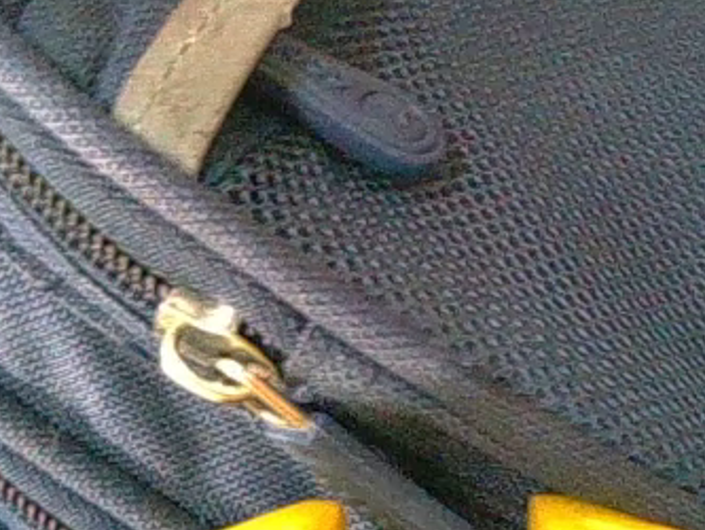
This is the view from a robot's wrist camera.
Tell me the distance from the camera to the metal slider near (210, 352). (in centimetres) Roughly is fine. Approximately 9 centimeters.
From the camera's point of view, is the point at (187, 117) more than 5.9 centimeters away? yes
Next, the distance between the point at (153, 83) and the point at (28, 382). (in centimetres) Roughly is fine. Roughly 4 centimeters.
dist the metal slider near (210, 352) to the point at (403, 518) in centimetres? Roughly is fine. About 3 centimeters.
